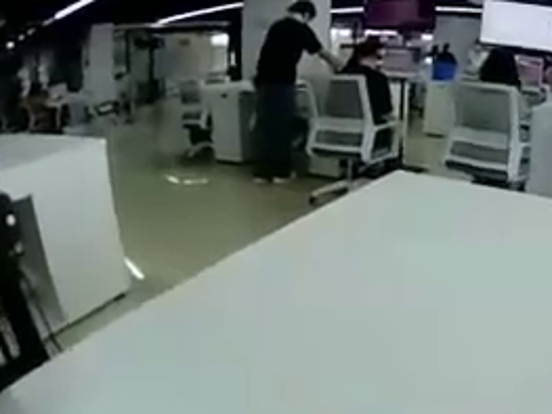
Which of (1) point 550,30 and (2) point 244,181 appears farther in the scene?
(2) point 244,181

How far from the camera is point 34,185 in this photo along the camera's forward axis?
157.7 centimetres

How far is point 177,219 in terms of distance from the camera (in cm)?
302.9

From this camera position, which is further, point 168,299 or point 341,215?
point 341,215

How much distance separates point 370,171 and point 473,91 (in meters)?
0.95

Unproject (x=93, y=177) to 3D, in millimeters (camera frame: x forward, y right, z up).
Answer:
(1778, -791, 138)

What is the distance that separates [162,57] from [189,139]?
152.4cm

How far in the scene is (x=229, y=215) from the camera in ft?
9.86

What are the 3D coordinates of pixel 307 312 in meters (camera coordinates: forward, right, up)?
(0.467, 0.032, -0.113)

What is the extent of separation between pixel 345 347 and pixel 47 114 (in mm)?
5717

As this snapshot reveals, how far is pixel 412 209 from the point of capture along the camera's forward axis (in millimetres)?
753

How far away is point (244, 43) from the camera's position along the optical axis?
17.889 feet

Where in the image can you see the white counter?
(540,333)

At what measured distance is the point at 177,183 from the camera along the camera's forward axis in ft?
12.72

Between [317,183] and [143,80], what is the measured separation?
10.862 feet

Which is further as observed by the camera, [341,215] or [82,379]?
[341,215]

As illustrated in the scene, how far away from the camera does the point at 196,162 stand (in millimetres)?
4537

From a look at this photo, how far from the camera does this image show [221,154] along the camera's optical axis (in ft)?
14.18
